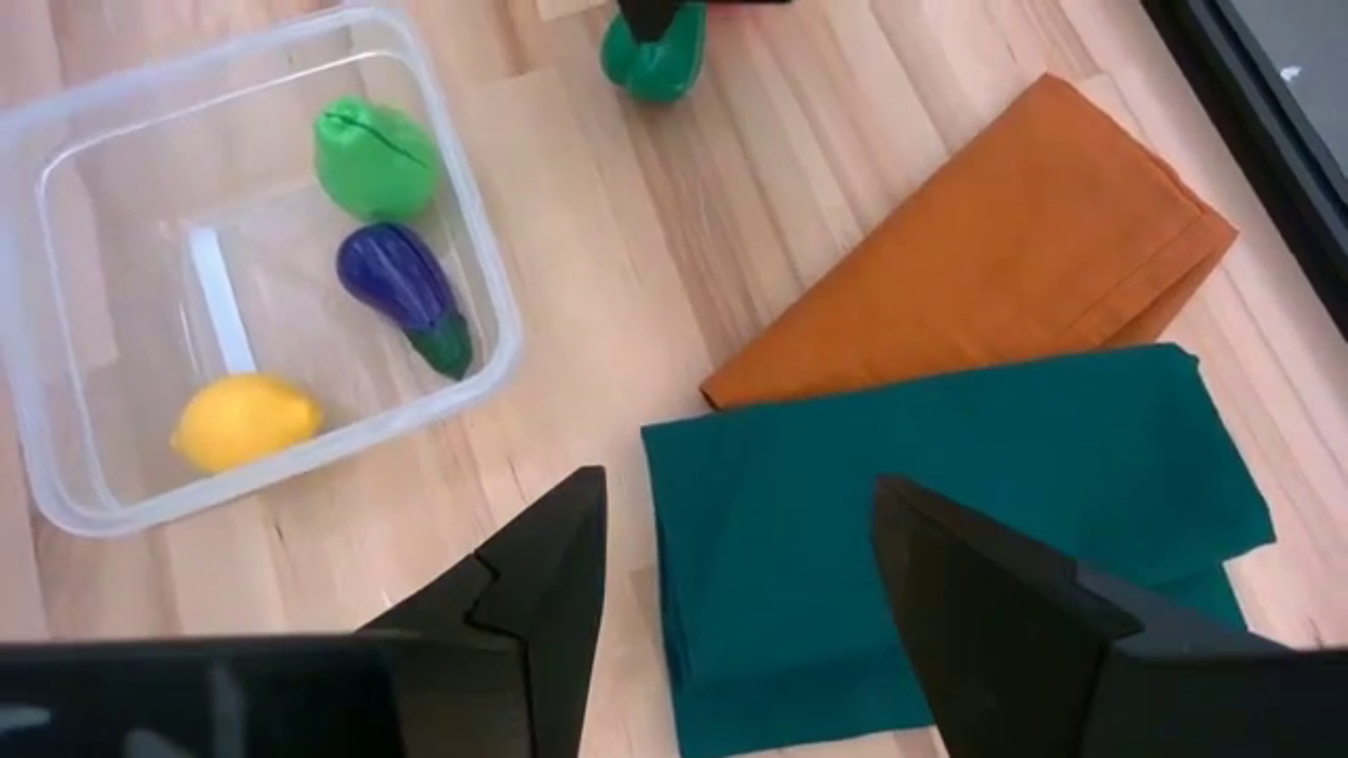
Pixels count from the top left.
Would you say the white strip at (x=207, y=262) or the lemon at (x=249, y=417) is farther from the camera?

white strip

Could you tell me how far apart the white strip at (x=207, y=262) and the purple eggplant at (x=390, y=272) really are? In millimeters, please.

106

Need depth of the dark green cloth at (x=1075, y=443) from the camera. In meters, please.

0.279

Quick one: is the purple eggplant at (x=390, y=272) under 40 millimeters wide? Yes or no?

yes

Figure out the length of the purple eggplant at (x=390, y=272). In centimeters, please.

6.4

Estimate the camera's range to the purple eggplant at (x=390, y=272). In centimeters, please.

27.7

